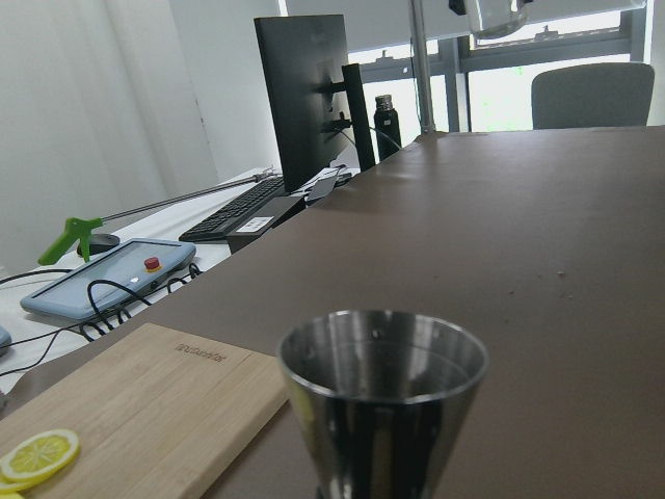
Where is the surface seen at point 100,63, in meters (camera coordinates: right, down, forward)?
(-1.135, -0.919, 2.352)

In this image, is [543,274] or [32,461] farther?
[543,274]

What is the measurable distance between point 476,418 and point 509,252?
12.08 inches

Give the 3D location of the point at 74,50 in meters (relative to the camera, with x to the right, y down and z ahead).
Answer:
(-1.266, -0.988, 2.357)

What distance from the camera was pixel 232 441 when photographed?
38.5 centimetres

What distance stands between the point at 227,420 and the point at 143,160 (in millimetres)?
2356

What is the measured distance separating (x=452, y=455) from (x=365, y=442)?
29.8 cm

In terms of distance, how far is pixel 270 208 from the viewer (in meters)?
1.093

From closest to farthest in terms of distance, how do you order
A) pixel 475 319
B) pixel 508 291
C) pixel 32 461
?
pixel 32 461
pixel 475 319
pixel 508 291

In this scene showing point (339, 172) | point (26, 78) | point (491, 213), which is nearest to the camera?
point (491, 213)

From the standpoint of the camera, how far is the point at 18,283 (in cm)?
109.3

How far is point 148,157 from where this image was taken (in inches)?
98.51

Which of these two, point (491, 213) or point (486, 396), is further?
point (491, 213)

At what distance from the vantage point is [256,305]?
0.618m

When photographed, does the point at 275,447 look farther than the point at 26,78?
No

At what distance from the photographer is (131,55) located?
229.6 centimetres

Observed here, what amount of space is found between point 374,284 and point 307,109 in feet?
1.716

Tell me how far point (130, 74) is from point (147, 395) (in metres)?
2.287

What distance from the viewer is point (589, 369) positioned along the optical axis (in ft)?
1.356

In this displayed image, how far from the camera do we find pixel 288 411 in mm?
428

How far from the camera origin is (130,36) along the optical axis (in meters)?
2.254

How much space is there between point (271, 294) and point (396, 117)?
847 mm

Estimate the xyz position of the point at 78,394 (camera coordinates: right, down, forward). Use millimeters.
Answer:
(-251, 140, 475)
